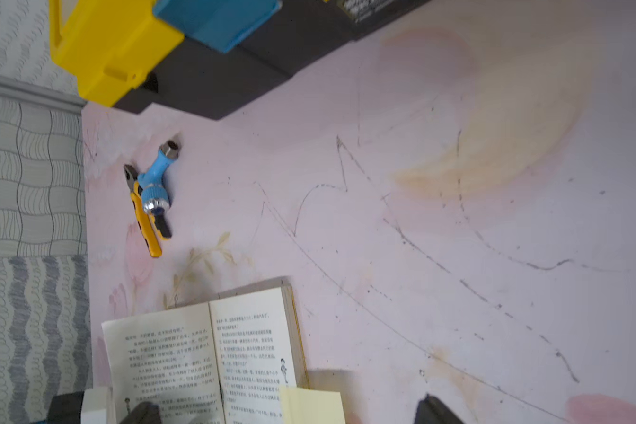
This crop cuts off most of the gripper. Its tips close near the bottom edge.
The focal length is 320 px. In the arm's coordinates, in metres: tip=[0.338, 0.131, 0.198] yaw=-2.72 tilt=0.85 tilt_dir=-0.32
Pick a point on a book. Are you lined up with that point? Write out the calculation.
Book: pixel (208, 359)
Spot straight below the gripper: (445, 323)
Error right in the picture ~ -0.262 m
Error up in the picture ~ -0.072 m
Picture right, in the arm's axes = (cos(yaw), sin(yaw)) = (cos(-2.72), sin(-2.72)) = (-0.912, -0.409)
Picture up, in the arm's axes = (-sin(yaw), cos(yaw)) = (0.409, -0.912)
Move = error right * picture right + error up * picture up = -0.262 * (-0.912, -0.409) + (-0.072) * (0.409, -0.912) = (0.209, 0.173) m
Goal = tip + move = (0.338, 0.131) + (0.209, 0.173) = (0.547, 0.304) m
Length of the move = sqrt(0.209**2 + 0.173**2) = 0.271 m
Lined up (within 0.02 m)? 0.271 >= 0.02, so no
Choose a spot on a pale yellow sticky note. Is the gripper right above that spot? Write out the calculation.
Pale yellow sticky note: pixel (312, 409)
Spot straight below the gripper: (445, 323)
Error right in the picture ~ -0.113 m
Error up in the picture ~ -0.085 m
Picture right, in the arm's axes = (cos(yaw), sin(yaw)) = (cos(-2.72), sin(-2.72)) = (-0.912, -0.409)
Picture up, in the arm's axes = (-sin(yaw), cos(yaw)) = (0.409, -0.912)
Move = error right * picture right + error up * picture up = -0.113 * (-0.912, -0.409) + (-0.085) * (0.409, -0.912) = (0.068, 0.124) m
Goal = tip + move = (0.338, 0.131) + (0.068, 0.124) = (0.406, 0.255) m
Length of the move = sqrt(0.068**2 + 0.124**2) = 0.141 m
Lined up (within 0.02 m)? 0.141 >= 0.02, so no
